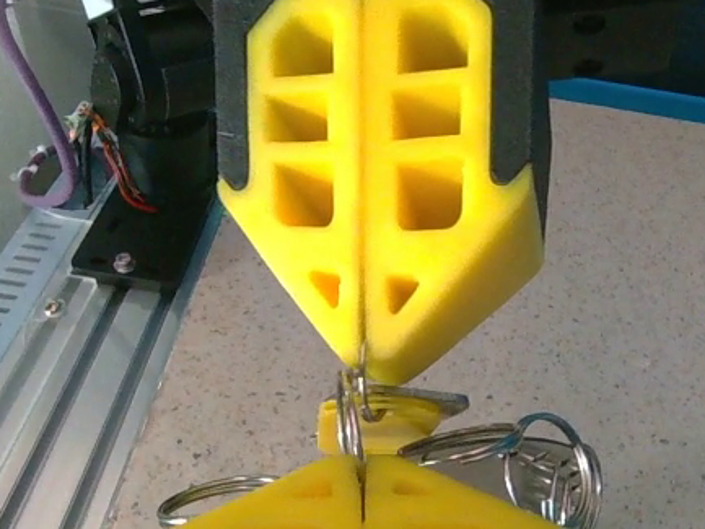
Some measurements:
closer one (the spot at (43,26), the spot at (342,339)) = The spot at (342,339)
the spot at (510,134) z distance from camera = 9 cm
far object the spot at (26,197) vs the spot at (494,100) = The spot at (26,197)
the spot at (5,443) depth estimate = 33 cm
